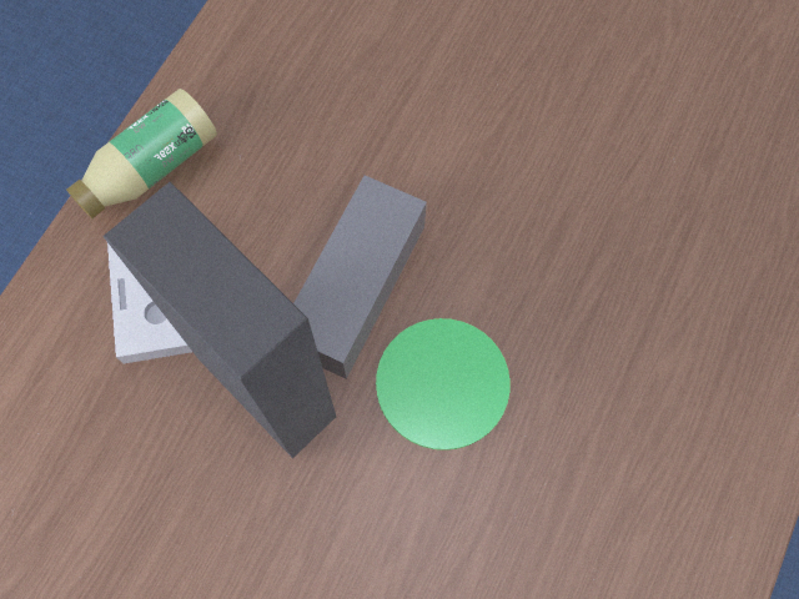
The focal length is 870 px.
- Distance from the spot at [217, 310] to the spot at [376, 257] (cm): 23.3 cm
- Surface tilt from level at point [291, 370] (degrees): 90°
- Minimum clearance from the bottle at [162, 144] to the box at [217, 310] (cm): 13.2 cm
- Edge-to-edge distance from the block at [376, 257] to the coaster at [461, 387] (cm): 1.7 cm
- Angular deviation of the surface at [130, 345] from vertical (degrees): 90°
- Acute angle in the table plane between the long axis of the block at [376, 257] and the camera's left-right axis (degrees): 64°
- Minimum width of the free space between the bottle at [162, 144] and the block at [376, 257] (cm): 13.3 cm
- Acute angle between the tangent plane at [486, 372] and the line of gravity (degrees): 90°
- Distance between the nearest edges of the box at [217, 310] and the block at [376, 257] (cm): 0.8 cm
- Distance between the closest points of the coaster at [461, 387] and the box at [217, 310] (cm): 3.4 cm
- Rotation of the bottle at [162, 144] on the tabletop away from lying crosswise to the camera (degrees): 44°
